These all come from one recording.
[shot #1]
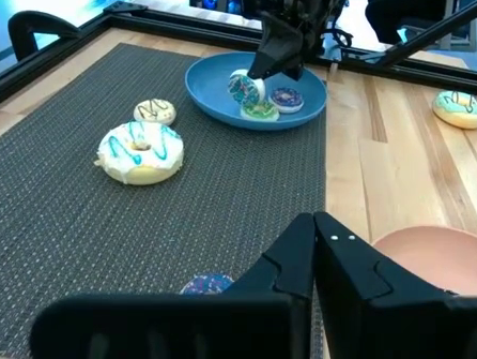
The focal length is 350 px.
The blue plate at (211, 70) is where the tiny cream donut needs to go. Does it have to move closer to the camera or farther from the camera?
Farther
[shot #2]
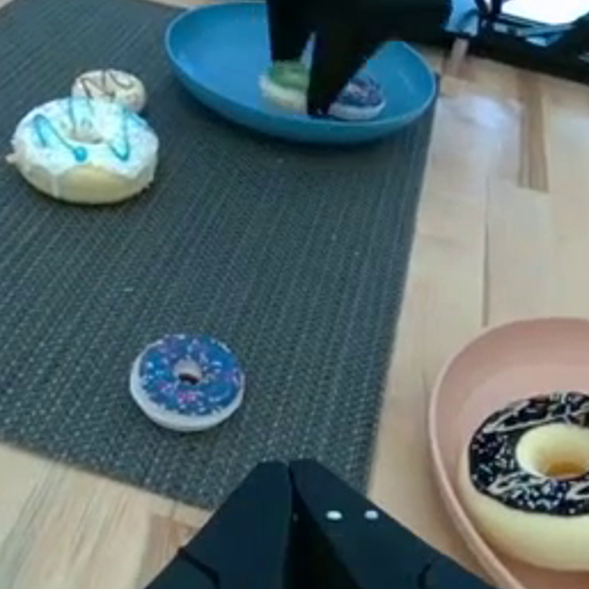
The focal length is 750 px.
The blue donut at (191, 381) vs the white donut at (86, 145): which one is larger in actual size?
The white donut
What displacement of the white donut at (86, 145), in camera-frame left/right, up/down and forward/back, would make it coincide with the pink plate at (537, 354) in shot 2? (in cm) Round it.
23 cm to the right, then 12 cm down, then 5 cm back
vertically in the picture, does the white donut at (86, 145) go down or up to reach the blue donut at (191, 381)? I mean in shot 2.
Down
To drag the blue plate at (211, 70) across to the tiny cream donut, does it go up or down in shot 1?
Down
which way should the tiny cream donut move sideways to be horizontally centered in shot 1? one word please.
Right
